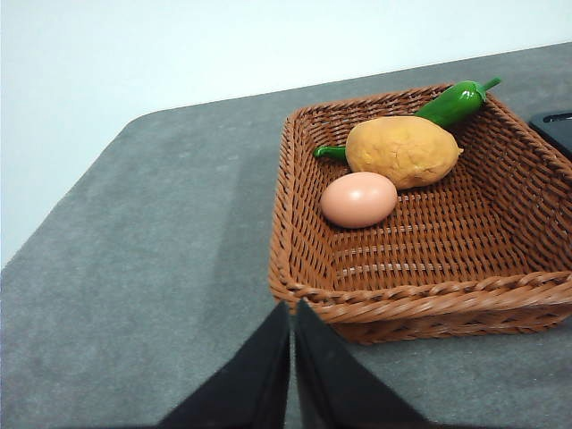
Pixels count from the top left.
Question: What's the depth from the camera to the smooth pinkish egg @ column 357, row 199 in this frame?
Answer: It's roughly 302 mm from the lens.

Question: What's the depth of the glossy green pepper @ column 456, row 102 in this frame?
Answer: It's roughly 364 mm from the lens.

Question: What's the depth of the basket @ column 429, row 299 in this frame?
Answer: It's roughly 190 mm from the lens.

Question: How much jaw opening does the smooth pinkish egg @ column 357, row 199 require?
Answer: Approximately 59 mm.

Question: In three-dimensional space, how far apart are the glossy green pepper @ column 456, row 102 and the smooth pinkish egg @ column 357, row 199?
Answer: Looks like 146 mm.

